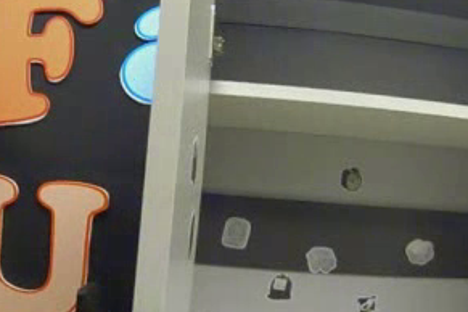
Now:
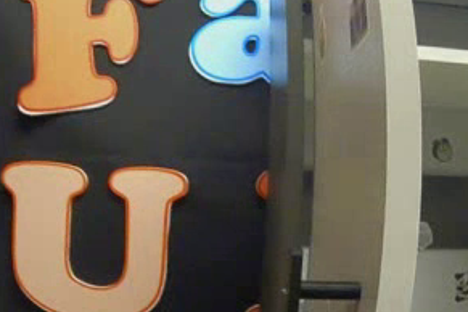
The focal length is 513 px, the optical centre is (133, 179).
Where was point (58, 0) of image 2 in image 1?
[2, 18]
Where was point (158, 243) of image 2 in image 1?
[80, 253]
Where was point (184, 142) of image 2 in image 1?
[108, 158]
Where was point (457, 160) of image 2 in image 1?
[367, 189]
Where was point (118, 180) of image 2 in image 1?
[45, 193]
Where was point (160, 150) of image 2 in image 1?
[85, 165]
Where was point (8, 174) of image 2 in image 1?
out of view
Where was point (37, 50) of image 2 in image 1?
out of view
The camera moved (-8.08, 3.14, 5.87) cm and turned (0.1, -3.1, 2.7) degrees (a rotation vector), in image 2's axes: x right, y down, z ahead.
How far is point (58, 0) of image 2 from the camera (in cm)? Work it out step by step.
In image 1: (2, 18)
Lens distortion: too large to triangulate
Depth by eye ≈ 86.4 cm
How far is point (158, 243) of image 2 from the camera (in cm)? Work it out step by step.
In image 1: (80, 253)
Lens distortion: too large to triangulate
Depth by eye ≈ 86.9 cm
